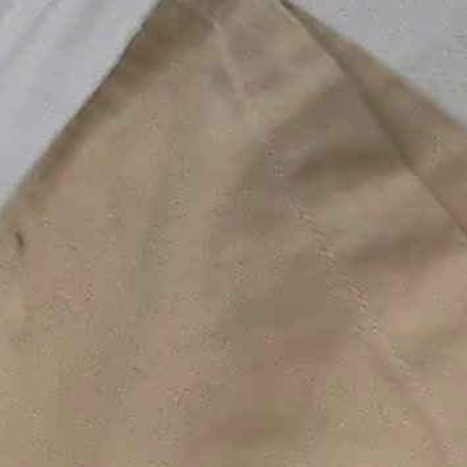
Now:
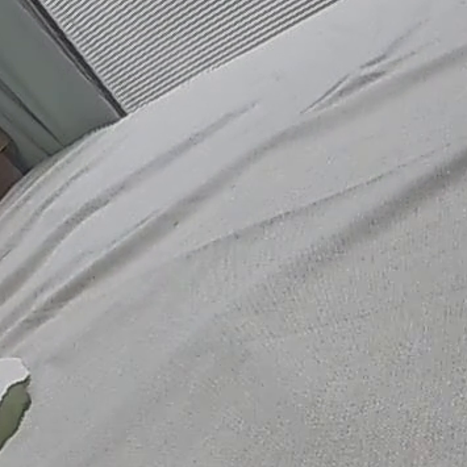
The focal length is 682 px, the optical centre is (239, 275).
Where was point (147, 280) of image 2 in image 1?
out of view
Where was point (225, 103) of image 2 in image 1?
out of view
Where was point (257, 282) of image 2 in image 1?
[36, 85]
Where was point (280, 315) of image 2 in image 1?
[59, 105]
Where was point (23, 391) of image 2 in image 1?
out of view
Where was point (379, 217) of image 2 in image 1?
out of view
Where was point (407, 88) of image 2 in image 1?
out of view
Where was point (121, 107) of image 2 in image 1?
out of view
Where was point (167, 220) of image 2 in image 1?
out of view
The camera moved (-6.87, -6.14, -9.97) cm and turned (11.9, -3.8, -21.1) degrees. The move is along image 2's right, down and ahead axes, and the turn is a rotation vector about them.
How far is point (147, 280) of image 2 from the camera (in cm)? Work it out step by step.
Same point in image 1: out of view, so can't triangulate
Depth ≈ 60.6 cm
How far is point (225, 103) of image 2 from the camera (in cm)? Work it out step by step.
Same point in image 1: out of view, so can't triangulate
Depth ≈ 94.6 cm
